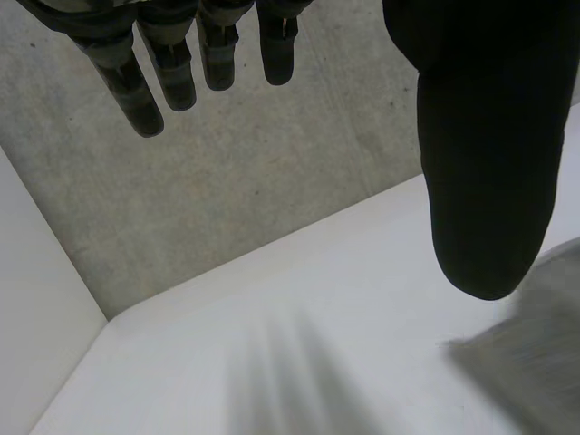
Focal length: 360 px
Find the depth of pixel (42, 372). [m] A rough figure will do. around 0.46 m
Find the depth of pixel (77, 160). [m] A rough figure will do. around 0.61 m
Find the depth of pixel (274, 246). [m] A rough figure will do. around 0.67 m
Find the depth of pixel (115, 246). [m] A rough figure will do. around 0.65 m
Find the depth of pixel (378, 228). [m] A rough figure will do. around 0.54 m
